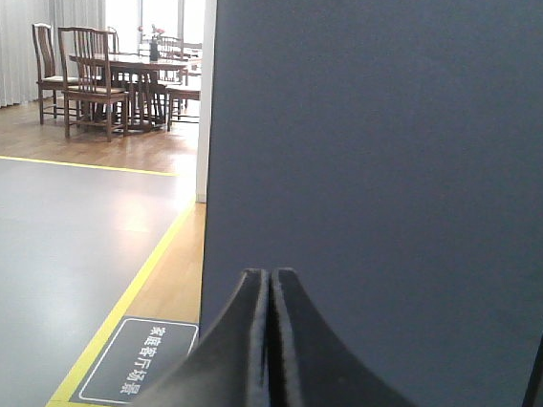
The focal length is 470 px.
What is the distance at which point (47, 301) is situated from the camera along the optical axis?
1.906m

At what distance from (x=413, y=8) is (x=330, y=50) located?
0.079 meters

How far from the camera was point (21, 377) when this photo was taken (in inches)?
58.90

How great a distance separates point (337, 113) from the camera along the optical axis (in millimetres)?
445

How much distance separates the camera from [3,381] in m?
1.473

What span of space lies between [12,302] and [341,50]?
1.888 metres

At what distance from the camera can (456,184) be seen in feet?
1.506

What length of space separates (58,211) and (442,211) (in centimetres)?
275.1

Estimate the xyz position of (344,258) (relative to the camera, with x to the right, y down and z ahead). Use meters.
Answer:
(0.076, 0.057, 0.492)

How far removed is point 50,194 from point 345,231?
3.017m

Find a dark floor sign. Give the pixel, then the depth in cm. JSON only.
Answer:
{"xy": [141, 359], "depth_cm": 161.1}

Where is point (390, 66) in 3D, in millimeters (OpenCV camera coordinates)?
(109, -126, 427)

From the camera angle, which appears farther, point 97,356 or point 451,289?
point 97,356

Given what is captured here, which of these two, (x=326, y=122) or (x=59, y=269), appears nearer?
(x=326, y=122)

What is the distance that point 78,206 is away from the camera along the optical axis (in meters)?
2.907

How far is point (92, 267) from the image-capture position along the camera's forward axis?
219.3 centimetres

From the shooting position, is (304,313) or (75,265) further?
(75,265)

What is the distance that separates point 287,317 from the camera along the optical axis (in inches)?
3.62
